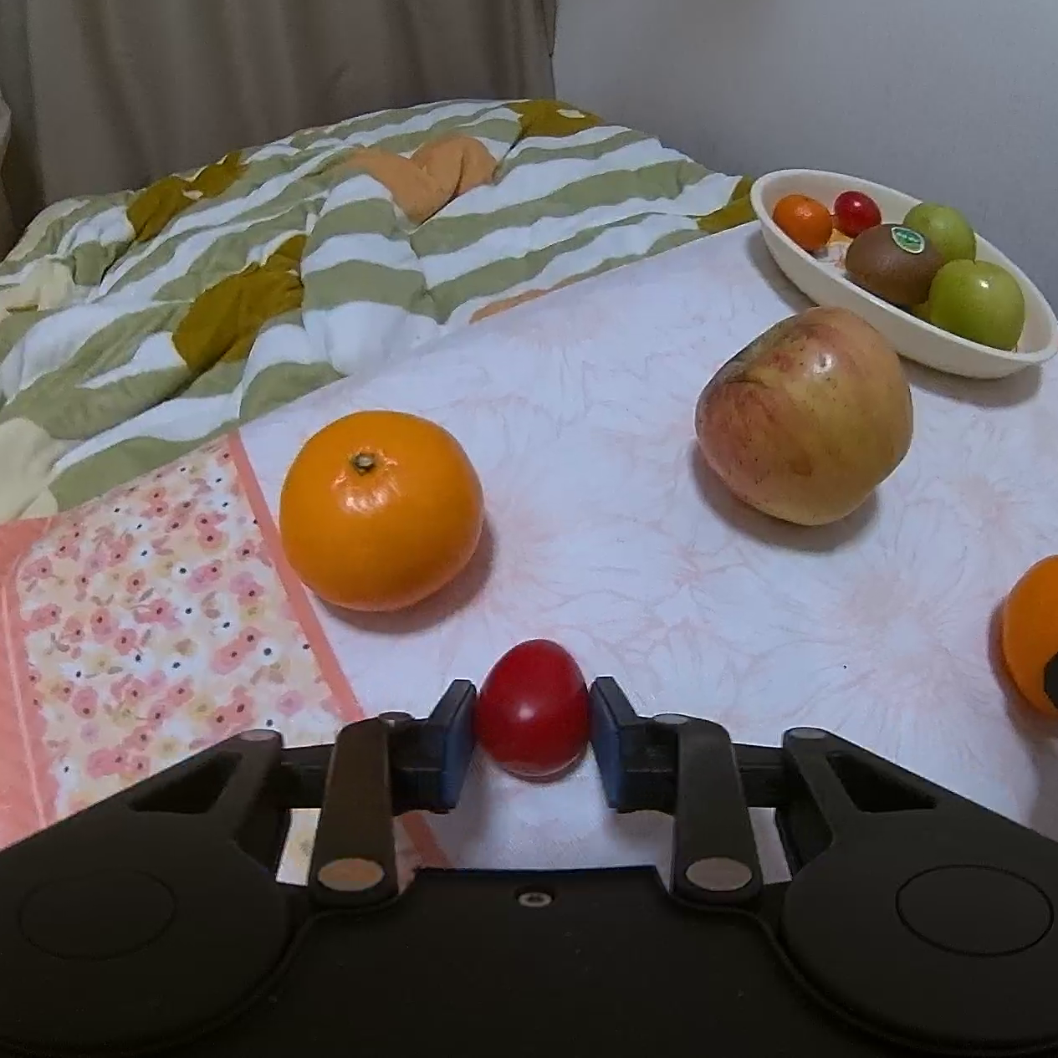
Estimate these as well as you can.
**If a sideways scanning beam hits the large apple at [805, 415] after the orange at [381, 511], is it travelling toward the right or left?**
right

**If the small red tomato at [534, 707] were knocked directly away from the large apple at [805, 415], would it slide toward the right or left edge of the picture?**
left

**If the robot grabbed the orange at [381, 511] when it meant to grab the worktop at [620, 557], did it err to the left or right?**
left

